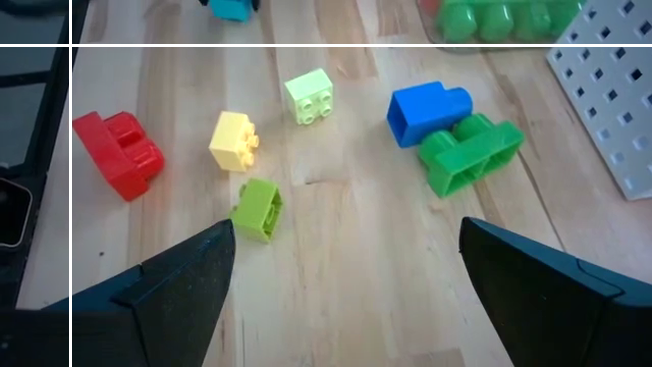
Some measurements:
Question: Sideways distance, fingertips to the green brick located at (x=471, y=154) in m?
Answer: Right by 0.086 m

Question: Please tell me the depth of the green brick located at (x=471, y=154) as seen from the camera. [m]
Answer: Approx. 0.219 m

